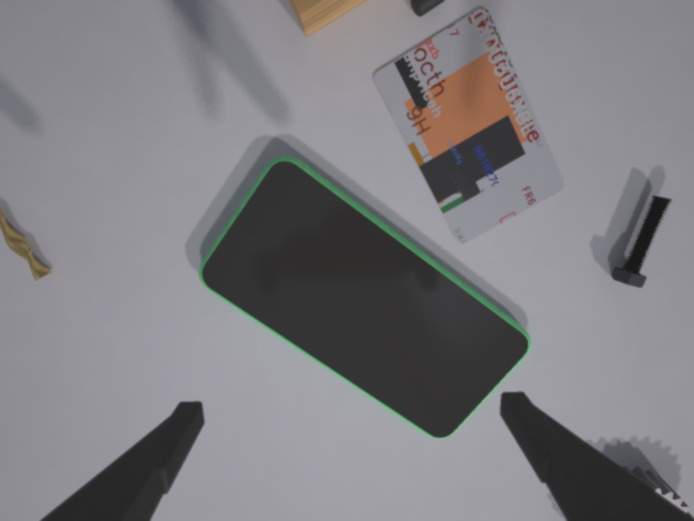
For the point at (249,342) versus the point at (413,66), the deeper object is the point at (249,342).
For the point at (4,480) versus the card located at (469,126), the deeper object is the point at (4,480).
For the point at (13,465) versus the point at (390,9), the deeper object is the point at (13,465).
